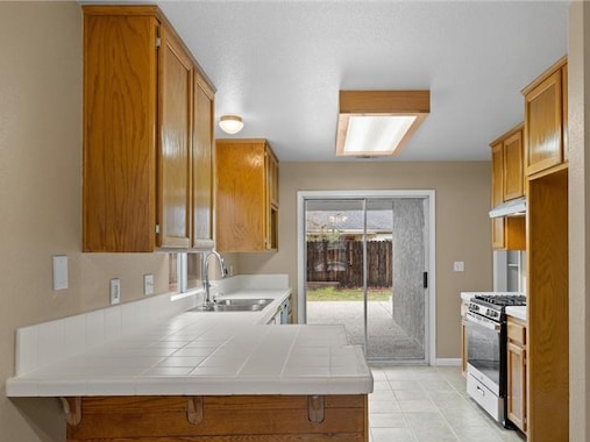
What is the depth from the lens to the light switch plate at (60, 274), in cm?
182.4
